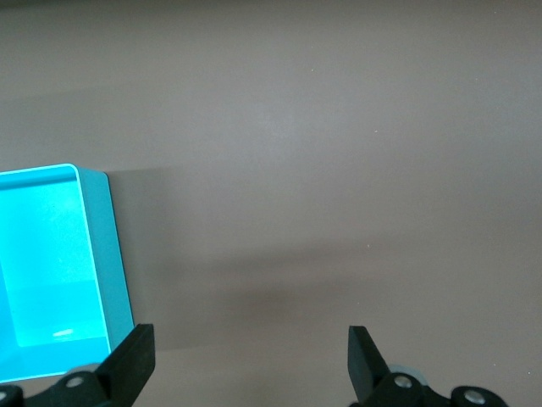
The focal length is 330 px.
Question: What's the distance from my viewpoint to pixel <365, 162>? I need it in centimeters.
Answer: 56.7 centimeters

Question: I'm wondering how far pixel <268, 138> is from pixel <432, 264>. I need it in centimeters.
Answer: 36.7 centimeters

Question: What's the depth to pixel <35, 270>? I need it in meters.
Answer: 0.591 meters

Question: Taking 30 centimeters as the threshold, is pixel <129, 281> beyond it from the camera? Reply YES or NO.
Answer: YES

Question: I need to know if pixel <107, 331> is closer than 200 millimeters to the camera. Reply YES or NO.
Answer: NO

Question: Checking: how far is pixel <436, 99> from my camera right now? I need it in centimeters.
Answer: 55.4 centimeters

